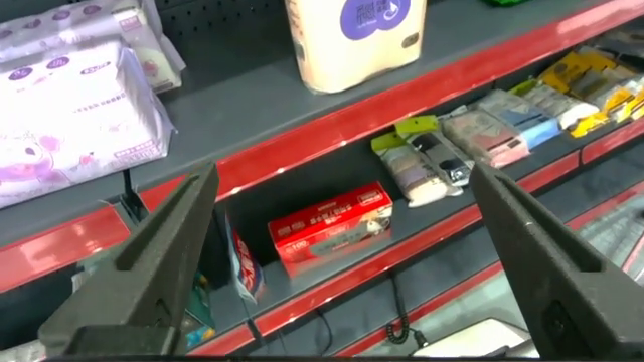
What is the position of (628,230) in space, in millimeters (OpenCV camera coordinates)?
(1065, 148, 1117)

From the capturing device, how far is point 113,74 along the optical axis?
28.2 cm

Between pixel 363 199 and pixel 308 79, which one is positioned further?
pixel 363 199

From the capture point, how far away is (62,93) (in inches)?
10.87

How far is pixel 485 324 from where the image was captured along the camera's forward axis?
817 millimetres

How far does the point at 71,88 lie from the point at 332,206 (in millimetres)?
434

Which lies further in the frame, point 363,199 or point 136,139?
point 363,199

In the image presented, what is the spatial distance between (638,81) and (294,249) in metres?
0.94

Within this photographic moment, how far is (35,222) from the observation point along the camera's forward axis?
307 millimetres

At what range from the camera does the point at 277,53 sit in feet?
1.48

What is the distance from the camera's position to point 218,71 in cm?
44.4

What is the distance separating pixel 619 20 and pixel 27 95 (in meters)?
0.74

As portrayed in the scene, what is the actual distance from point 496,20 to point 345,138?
0.29m

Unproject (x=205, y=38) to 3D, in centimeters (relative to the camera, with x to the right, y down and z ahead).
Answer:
(-17.7, -23.2, 50.8)

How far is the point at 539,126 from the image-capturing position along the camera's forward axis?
2.501 ft

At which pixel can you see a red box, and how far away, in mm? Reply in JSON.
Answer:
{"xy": [330, 226], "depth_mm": 597}

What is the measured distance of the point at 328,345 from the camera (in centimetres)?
91.9

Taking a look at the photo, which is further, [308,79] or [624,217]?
[624,217]
